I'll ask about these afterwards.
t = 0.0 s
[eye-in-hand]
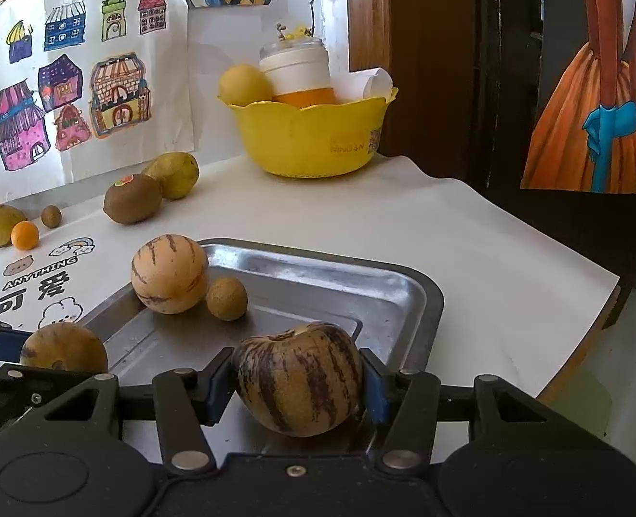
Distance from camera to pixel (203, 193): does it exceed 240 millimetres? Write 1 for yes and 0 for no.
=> 1
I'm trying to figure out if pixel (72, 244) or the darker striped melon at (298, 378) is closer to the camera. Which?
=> The darker striped melon at (298, 378)
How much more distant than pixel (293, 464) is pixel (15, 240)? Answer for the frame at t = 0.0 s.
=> 234 millimetres
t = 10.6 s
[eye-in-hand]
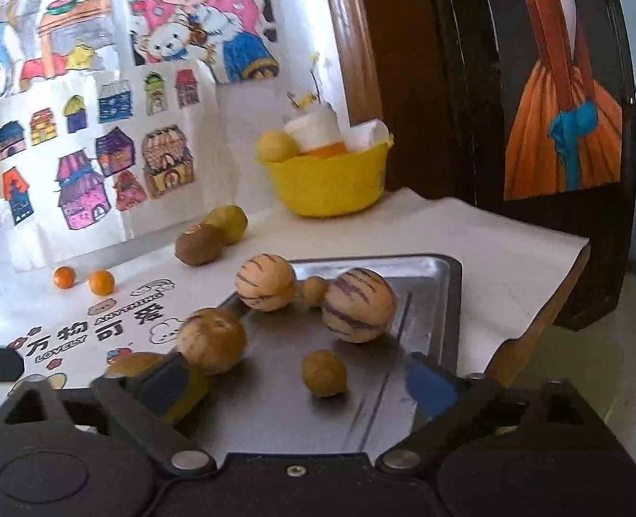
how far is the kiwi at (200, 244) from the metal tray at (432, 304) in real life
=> 284 millimetres
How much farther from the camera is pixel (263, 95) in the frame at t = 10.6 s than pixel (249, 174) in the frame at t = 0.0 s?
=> 133 millimetres
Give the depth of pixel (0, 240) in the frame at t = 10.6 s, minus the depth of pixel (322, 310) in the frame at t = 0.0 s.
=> 150 millimetres
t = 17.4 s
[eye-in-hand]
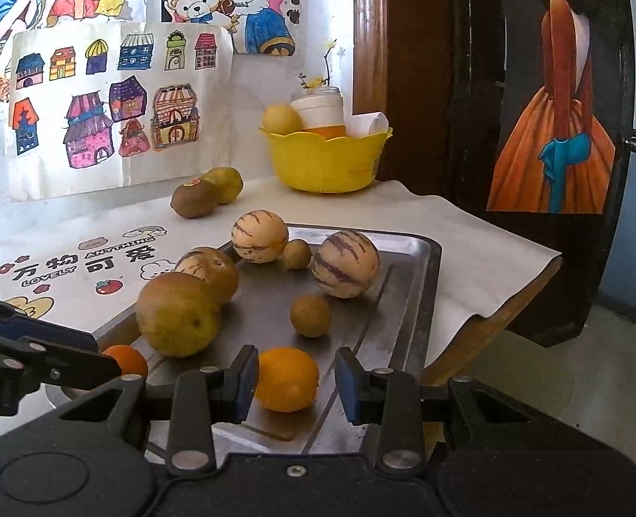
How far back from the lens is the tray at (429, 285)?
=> 260 millimetres
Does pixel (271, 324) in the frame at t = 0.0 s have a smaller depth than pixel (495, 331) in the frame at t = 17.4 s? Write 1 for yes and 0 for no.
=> 1
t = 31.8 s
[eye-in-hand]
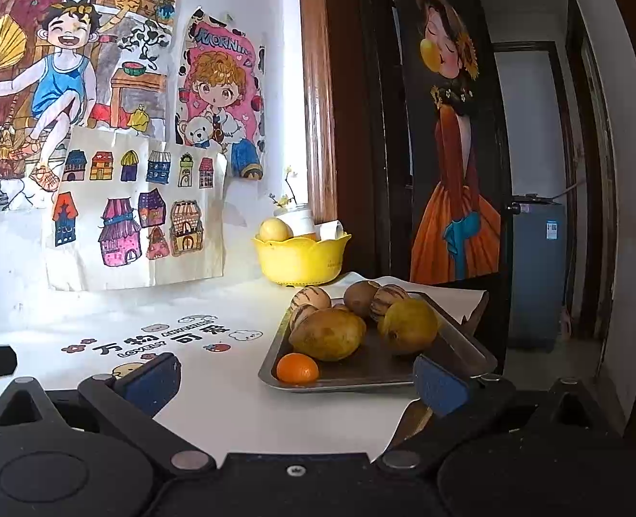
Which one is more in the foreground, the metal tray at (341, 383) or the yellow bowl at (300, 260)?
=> The metal tray
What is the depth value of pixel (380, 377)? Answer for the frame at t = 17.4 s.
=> 98 millimetres
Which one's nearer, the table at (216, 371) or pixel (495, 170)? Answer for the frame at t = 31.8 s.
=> The table at (216, 371)
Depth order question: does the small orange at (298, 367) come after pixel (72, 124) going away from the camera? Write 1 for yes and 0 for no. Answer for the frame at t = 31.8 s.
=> 0
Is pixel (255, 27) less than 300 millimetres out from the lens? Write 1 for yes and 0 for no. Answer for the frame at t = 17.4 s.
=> 0
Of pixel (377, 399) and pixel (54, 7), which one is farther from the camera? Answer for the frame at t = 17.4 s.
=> Pixel (54, 7)
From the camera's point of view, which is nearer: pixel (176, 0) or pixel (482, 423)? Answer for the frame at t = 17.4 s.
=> Pixel (482, 423)
